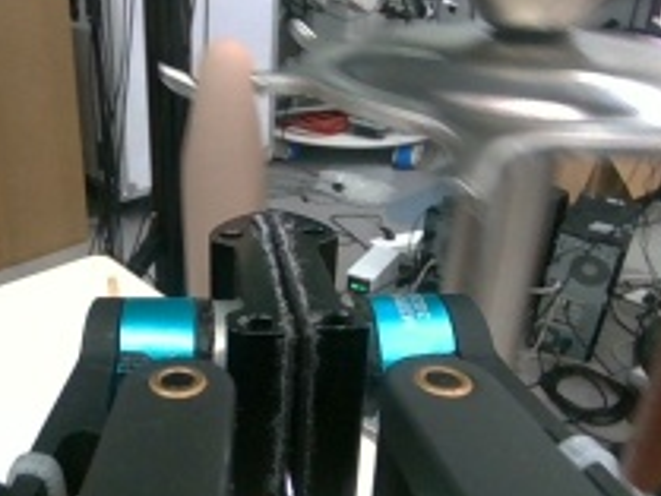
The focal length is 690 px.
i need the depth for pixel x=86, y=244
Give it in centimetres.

231.5 cm

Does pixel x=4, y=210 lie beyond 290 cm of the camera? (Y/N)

N

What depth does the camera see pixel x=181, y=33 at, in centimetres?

146.1 cm

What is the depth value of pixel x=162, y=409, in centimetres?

6.3 cm

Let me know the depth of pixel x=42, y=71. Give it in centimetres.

197.8 cm

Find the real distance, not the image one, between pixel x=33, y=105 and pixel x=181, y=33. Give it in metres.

0.793 m

